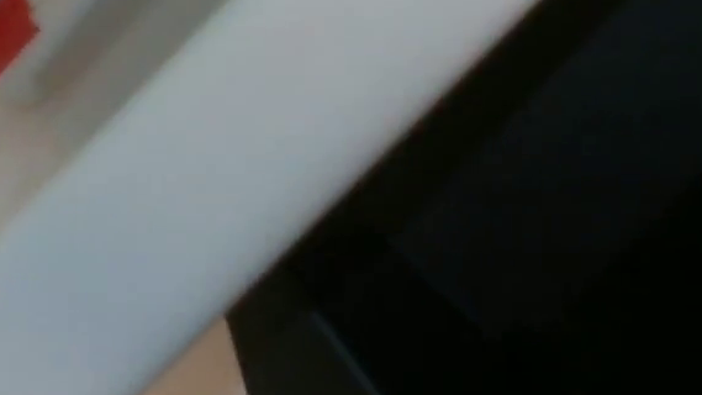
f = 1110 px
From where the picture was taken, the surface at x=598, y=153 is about 15.9 cm away.
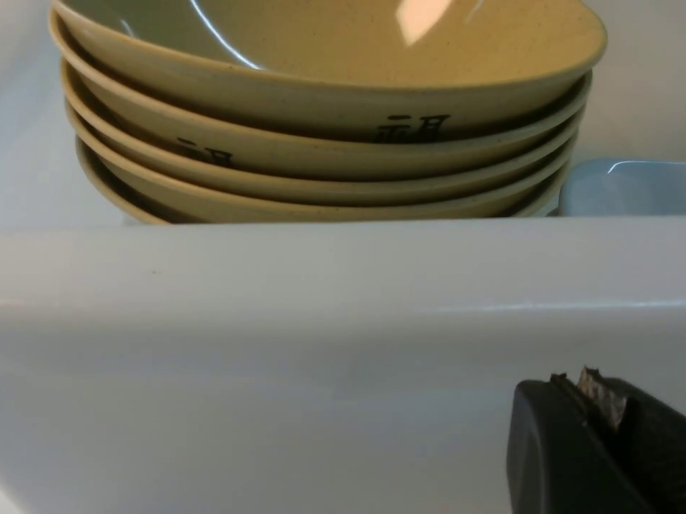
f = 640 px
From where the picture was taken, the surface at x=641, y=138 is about 46.3 cm away.
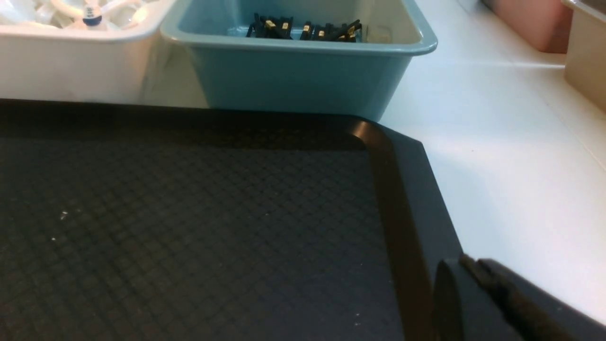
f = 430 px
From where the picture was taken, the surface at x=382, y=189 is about 33.5 cm away.
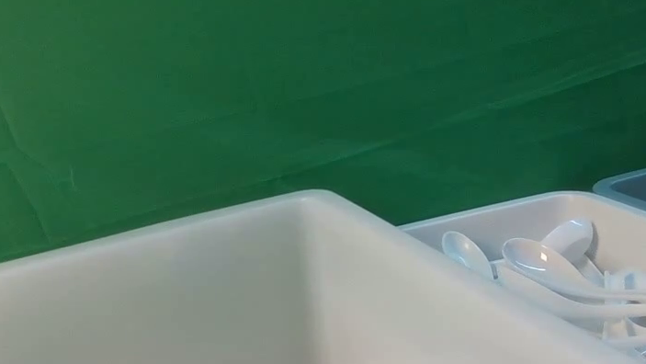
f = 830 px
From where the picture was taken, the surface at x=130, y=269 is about 59.1 cm away.
